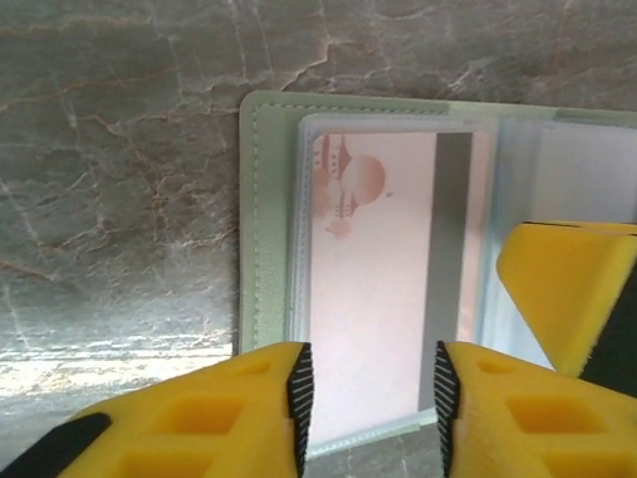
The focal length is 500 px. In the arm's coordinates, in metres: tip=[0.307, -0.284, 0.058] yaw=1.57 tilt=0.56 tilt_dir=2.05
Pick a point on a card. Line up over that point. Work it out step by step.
Card: at (380, 294)
Going straight down, the gripper lands at: (297, 288)
Gap right in the picture ~ 0.024 m
Gap up in the picture ~ -0.007 m
Picture right, in the arm's axes = (cos(yaw), sin(yaw)) = (cos(1.57), sin(1.57)) = (0.001, 1.000)
Picture up, in the arm's axes = (-sin(yaw), cos(yaw)) = (-1.000, 0.001)
Move = gap right * picture right + gap up * picture up = 0.024 * (0.001, 1.000) + (-0.007) * (-1.000, 0.001) = (0.007, 0.024) m
New position = tip + move = (0.307, -0.284) + (0.007, 0.024) = (0.314, -0.260) m
Distance to move = sqrt(0.007**2 + 0.024**2) = 0.025 m
Already lined up (within 0.02 m)? 0.025 >= 0.02, so no
